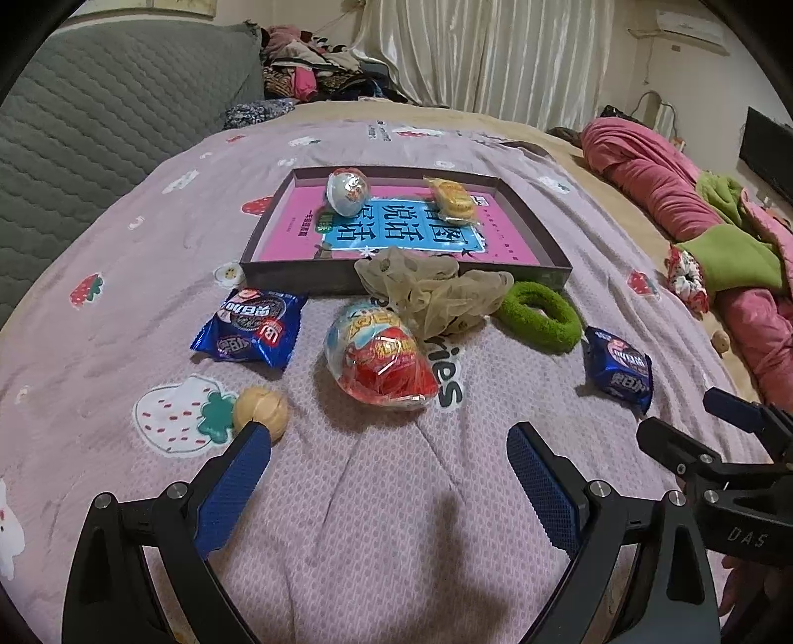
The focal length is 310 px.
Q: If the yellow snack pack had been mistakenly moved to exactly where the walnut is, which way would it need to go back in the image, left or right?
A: right
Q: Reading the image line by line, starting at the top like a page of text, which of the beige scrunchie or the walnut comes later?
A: the walnut
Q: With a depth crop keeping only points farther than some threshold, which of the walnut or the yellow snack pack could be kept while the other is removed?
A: the yellow snack pack
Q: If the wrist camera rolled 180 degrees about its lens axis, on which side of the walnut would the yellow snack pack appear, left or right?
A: left
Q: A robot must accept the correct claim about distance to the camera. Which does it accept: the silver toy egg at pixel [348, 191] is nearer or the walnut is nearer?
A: the walnut is nearer
